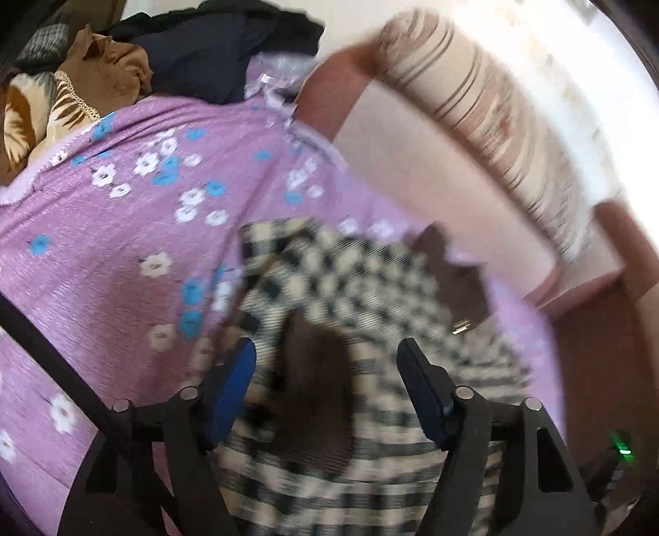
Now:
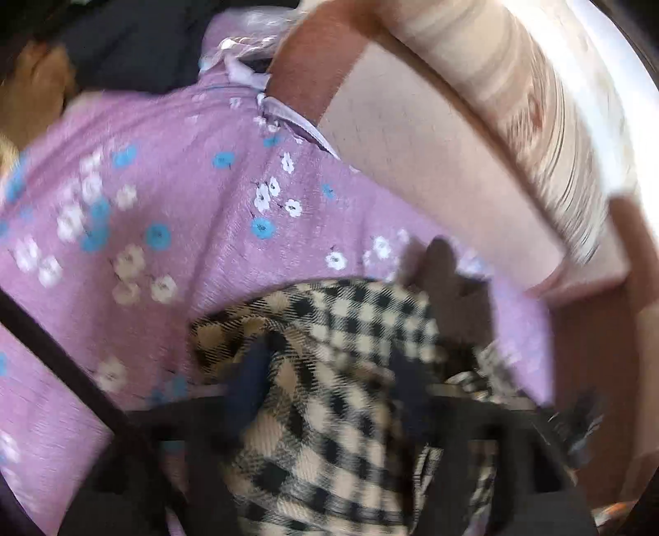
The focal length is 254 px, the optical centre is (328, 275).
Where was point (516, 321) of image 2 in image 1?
[515, 315]
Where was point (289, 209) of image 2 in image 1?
[313, 191]
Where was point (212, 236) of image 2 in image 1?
[258, 194]
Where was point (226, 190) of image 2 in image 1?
[268, 170]
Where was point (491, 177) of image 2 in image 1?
[475, 183]
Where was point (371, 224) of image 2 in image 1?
[376, 211]
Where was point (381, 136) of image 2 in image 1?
[382, 153]
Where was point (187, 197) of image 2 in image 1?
[239, 170]
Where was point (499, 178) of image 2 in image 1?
[482, 184]
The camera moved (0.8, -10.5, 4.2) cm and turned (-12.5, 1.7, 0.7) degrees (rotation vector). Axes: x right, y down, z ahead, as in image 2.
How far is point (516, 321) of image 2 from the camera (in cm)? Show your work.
Match in image 1: (515, 315)
Lens distortion: too large to triangulate
Depth ≈ 39.2 cm
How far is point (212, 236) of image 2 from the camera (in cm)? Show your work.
Match in image 1: (258, 194)
Lens distortion: too large to triangulate
Depth ≈ 17.9 cm
